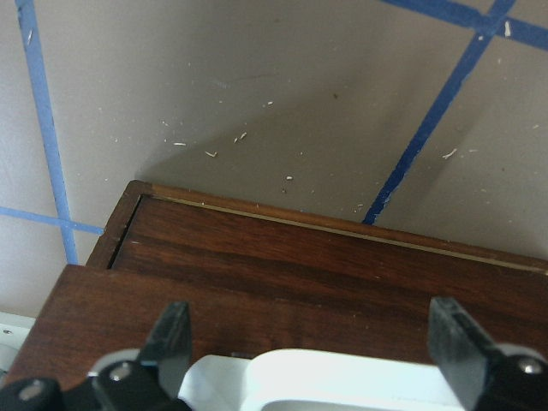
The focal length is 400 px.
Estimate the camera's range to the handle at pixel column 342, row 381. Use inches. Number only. 7.3
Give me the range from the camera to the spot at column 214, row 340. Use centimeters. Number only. 20.7
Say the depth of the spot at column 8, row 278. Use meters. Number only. 0.405
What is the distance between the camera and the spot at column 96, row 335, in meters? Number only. 0.192
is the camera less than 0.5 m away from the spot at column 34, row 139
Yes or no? yes
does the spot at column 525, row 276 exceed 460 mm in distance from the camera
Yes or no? no
